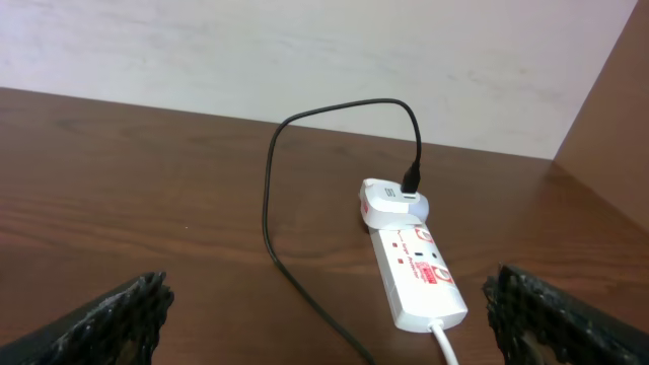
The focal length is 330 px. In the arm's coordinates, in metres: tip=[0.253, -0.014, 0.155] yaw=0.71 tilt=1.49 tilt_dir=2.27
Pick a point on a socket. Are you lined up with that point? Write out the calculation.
Socket: at (416, 269)
Where the gripper would land if lowered vertically: below the image
Error right in the image ≈ 0.104 m
Error up in the image ≈ 0.157 m
Image right, in the arm's axes = (cos(yaw), sin(yaw)) = (cos(0.71), sin(0.71)) = (0.758, 0.652)
Image up, in the arm's axes = (-sin(yaw), cos(yaw)) = (-0.652, 0.758)
Move = error right * image right + error up * image up = 0.104 * (0.758, 0.652) + 0.157 * (-0.652, 0.758) = (-0.024, 0.187) m
New position = tip + move = (0.253, -0.014) + (-0.024, 0.187) = (0.229, 0.173) m
Length of the move = sqrt((-0.024)^2 + 0.187^2) = 0.189 m
Lined up (within 0.02 m)? 0.189 >= 0.02, so no
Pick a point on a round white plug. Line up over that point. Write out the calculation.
Round white plug: at (393, 201)
Where the gripper would land if lowered vertically: below the image
Error right in the image ≈ 0.087 m
Error up in the image ≈ 0.222 m
Image right, in the arm's axes = (cos(yaw), sin(yaw)) = (cos(0.71), sin(0.71)) = (0.758, 0.652)
Image up, in the arm's axes = (-sin(yaw), cos(yaw)) = (-0.652, 0.758)
Move = error right * image right + error up * image up = 0.087 * (0.758, 0.652) + 0.222 * (-0.652, 0.758) = (-0.079, 0.225) m
New position = tip + move = (0.253, -0.014) + (-0.079, 0.225) = (0.174, 0.211) m
Length of the move = sqrt((-0.079)^2 + 0.225^2) = 0.238 m
Lined up before moving (within 0.02 m)? 0.238 >= 0.02, so no
